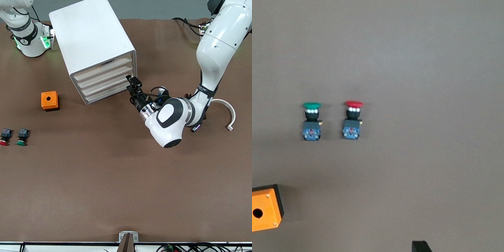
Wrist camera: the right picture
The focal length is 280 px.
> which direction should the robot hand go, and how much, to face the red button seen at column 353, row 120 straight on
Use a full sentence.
The gripper is lined up with the red button seen at column 353, row 120 once it moves 0.026 m right and 0.060 m up.
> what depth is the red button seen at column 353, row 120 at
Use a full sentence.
The camera depth at the red button seen at column 353, row 120 is 0.598 m.
